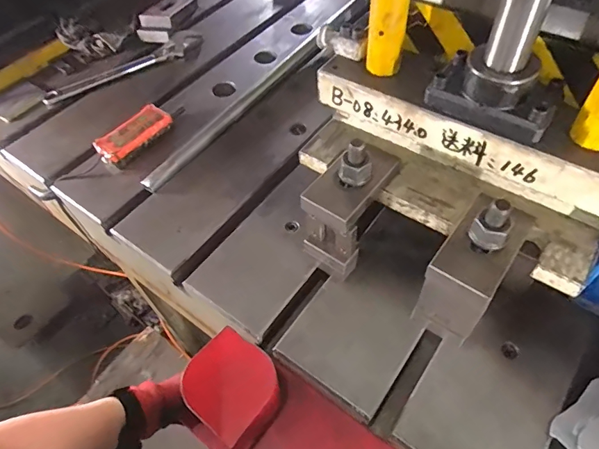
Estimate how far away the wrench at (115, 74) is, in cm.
109.8
